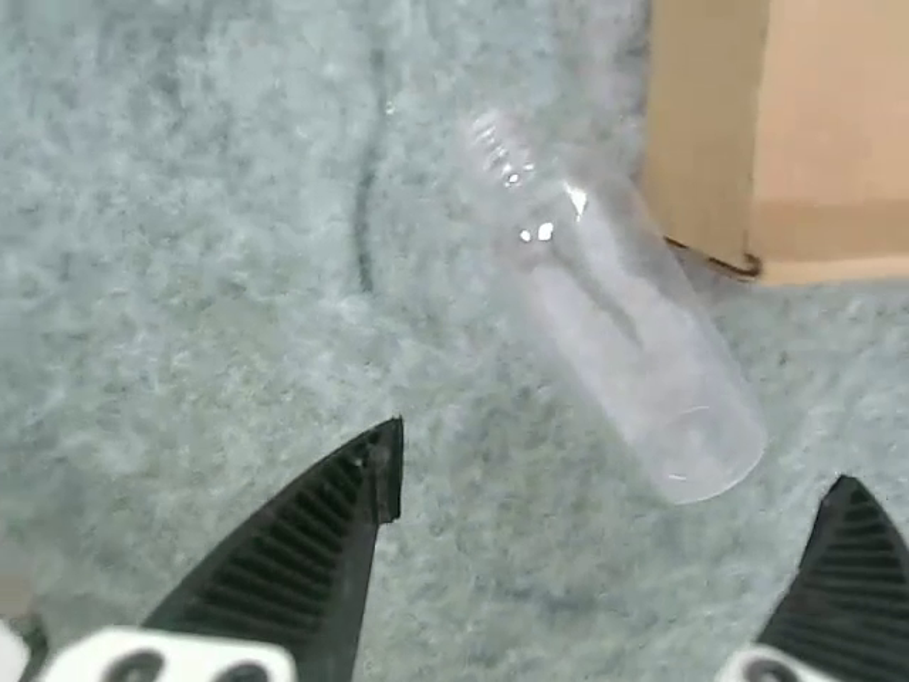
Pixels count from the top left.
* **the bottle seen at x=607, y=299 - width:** 46 millimeters.
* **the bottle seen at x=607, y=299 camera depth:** 186 millimeters.
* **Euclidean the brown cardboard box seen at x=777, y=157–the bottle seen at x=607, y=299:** 62 millimeters.
